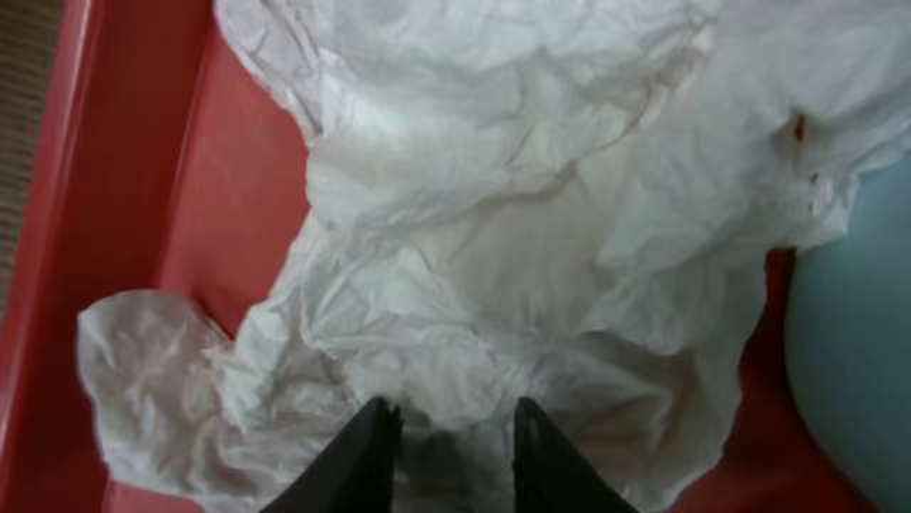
**Question:** Going by the picture from the wrist, should the gripper shift up or shift down to point at the crumpled white napkin near (x=497, y=214)?
[a] up
[b] down
**Answer:** [a]

**Question:** For the fingers to point straight at the pale blue bowl near (x=854, y=328), how much horizontal and vertical travel is needed?
[a] left 7 centimeters, then up 2 centimeters
[b] right 7 centimeters, then down 2 centimeters
[c] right 7 centimeters, then up 2 centimeters
[d] left 7 centimeters, then down 2 centimeters
**Answer:** [c]

**Question:** How far ahead along the tool axis is the crumpled white napkin near (x=497, y=214) from the TCP?
[a] 4 centimeters
[b] 2 centimeters
**Answer:** [b]

**Question:** Sideways, where's the crumpled white napkin near (x=497, y=214) compared to the fingertips? Roughly is fine.
**Answer:** Right 1 centimeter.

